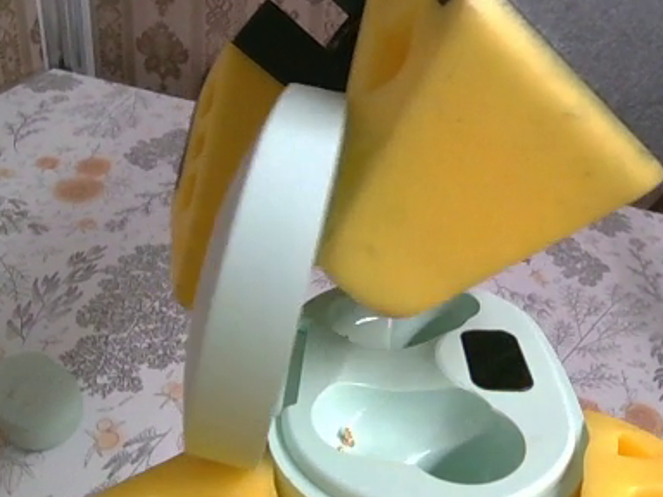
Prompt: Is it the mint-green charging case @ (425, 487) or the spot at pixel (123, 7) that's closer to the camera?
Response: the mint-green charging case @ (425, 487)

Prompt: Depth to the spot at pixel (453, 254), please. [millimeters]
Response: ~79 mm

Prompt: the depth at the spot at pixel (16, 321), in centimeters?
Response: ~46.4 cm

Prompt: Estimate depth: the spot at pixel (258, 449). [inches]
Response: ~2.9 in

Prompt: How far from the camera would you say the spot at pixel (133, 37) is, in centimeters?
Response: ~82.6 cm

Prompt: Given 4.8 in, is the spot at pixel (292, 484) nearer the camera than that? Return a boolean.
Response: true

